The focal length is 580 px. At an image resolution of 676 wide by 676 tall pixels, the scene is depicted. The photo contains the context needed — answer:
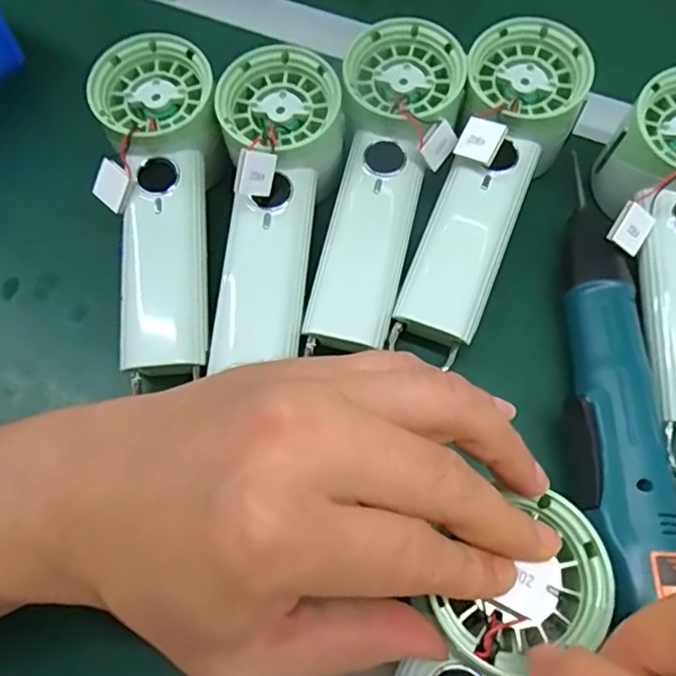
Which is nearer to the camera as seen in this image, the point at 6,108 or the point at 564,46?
the point at 564,46

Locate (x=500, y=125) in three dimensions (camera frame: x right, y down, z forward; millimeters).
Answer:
(79, -104, 284)

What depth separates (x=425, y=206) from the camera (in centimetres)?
30.6

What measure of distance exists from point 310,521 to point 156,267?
0.181 m

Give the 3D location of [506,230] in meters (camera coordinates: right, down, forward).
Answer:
(0.084, -0.054, 0.292)

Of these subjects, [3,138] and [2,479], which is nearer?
[2,479]

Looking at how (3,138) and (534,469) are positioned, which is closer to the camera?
(534,469)

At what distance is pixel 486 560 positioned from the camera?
184mm

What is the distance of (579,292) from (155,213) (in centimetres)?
21.0

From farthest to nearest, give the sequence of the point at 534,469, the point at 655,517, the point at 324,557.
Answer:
1. the point at 655,517
2. the point at 534,469
3. the point at 324,557

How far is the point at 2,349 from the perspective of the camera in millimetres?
301

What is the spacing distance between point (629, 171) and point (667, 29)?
1.118 meters

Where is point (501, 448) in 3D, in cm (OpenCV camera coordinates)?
(5.1, 3.5, 18.2)

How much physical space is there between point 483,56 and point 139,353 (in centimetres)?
23.4

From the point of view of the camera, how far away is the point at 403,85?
30.6 cm

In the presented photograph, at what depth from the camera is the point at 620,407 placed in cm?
24.9

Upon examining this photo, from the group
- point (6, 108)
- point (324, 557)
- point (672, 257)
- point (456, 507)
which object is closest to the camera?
point (324, 557)

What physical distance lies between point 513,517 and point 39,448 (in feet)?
0.495

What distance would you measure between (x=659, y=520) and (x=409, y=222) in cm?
17.3

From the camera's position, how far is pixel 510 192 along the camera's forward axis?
11.55 inches

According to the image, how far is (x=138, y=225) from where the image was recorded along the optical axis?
0.283 metres

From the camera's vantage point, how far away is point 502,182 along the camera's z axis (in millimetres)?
294

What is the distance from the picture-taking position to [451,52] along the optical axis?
30.1 cm
